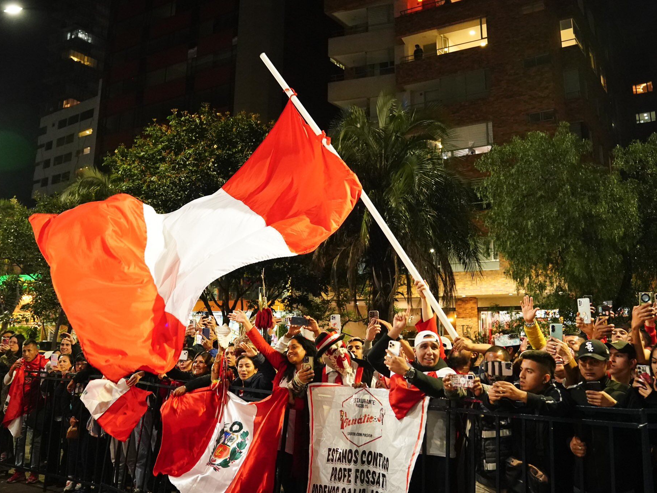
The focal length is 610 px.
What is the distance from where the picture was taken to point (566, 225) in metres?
19.1

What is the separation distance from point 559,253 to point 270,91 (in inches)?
1071

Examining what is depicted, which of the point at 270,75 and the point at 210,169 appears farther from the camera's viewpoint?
the point at 270,75

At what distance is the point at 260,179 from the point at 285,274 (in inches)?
620

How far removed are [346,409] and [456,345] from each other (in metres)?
1.36

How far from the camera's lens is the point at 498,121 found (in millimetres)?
28795

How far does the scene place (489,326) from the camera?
2720cm

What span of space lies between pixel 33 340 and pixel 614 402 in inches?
352

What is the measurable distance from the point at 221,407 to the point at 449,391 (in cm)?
240

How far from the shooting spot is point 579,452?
4124 millimetres

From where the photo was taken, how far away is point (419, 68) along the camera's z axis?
31305 millimetres

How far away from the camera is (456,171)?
19841 millimetres

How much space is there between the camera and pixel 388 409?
5123mm

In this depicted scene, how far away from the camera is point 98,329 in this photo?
5.62 metres

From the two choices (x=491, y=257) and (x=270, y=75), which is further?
(x=270, y=75)

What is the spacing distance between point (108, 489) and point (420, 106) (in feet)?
84.8

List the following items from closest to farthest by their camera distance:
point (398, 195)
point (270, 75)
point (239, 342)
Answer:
point (239, 342) → point (398, 195) → point (270, 75)

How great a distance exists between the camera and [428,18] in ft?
103

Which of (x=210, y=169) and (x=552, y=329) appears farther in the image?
(x=210, y=169)

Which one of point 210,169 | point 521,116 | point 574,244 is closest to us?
point 574,244

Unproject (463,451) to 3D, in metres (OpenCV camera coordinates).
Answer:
(1.08, 1.64, 4.89)

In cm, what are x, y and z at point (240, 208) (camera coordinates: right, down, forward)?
(-98, -42, 681)

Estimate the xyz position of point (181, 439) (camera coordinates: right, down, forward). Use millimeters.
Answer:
(-1424, 1871, 5955)
